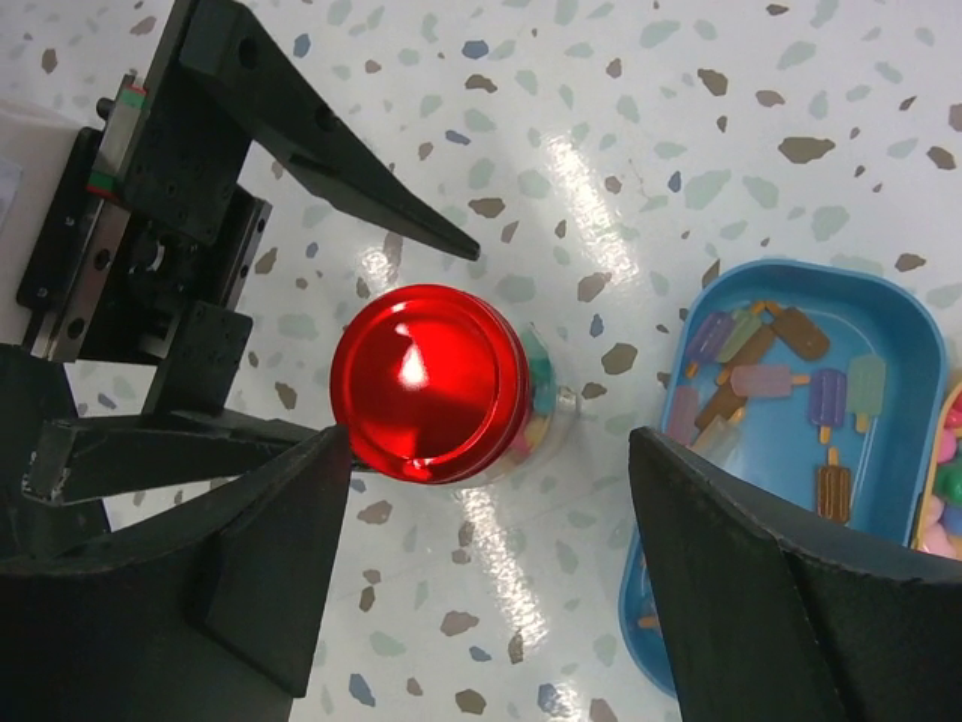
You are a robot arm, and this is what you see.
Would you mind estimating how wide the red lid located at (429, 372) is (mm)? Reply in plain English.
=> My estimate is 64 mm.
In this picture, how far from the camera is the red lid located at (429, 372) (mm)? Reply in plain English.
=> About 183 mm.
